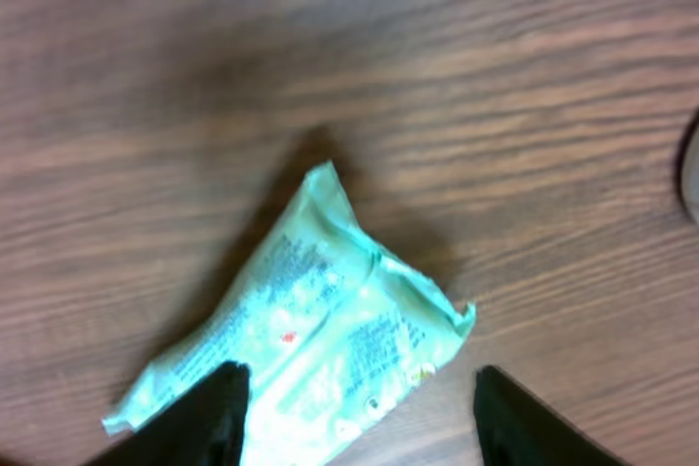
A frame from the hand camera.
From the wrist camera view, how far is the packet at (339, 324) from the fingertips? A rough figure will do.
It's 0.04 m.
